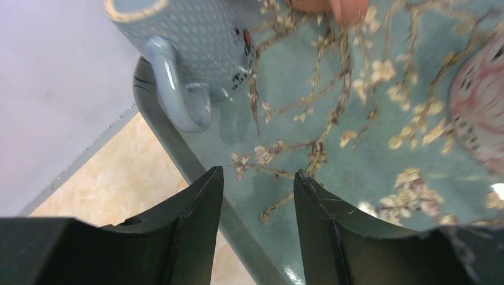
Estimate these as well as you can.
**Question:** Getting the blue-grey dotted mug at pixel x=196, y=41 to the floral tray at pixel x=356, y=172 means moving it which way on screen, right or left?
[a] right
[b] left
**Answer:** a

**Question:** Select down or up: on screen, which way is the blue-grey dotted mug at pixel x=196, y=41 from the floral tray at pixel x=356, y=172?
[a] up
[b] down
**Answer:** a

